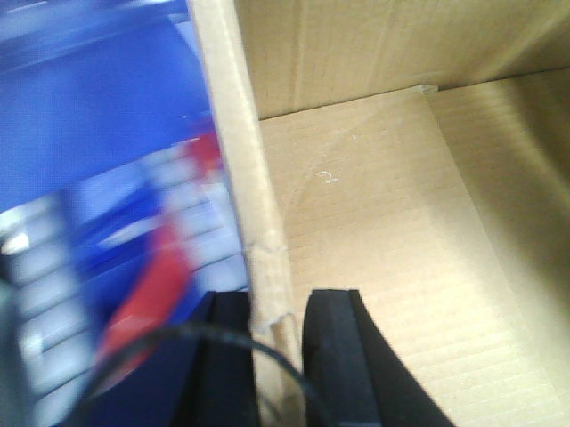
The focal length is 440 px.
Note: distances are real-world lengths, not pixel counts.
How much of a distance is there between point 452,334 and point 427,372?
2.9 centimetres

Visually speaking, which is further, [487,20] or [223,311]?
[487,20]

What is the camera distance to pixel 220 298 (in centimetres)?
10.7

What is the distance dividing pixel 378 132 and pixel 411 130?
2.5 centimetres

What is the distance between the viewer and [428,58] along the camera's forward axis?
0.997ft

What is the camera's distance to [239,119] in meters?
0.110

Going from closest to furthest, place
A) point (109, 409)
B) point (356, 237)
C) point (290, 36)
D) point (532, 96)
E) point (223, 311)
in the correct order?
point (109, 409)
point (223, 311)
point (290, 36)
point (356, 237)
point (532, 96)

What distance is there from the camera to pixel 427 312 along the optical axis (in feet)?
0.928

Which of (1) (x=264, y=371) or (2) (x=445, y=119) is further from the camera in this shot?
(2) (x=445, y=119)

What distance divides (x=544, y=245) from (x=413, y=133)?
11.8cm

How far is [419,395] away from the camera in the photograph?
71 millimetres

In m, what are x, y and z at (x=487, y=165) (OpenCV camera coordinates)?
(0.157, -0.021, 0.326)

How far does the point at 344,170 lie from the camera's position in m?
0.318

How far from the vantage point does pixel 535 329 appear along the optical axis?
0.929 ft

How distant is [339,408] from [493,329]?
25.4 centimetres

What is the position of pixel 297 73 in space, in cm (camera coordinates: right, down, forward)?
(1.6, -7.8, 28.6)

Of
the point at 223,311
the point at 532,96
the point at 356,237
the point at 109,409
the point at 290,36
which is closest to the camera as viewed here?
the point at 109,409

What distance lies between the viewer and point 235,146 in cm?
10.8

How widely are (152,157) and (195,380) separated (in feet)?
1.310

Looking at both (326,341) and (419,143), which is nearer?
(326,341)

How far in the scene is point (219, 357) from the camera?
84 millimetres

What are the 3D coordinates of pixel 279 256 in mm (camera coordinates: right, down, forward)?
(1, 14, 99)

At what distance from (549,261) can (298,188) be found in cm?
17.8
